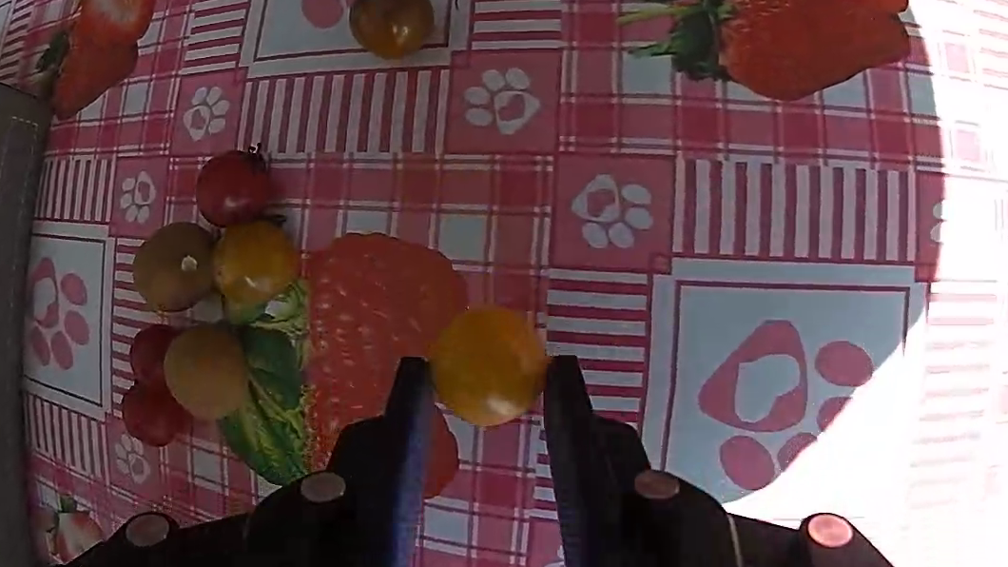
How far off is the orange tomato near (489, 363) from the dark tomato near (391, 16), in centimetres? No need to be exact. 9
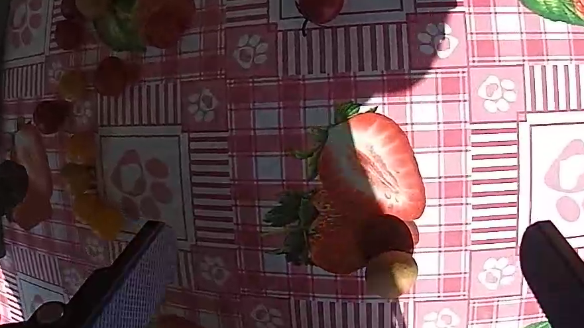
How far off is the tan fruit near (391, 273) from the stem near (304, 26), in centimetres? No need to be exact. 13
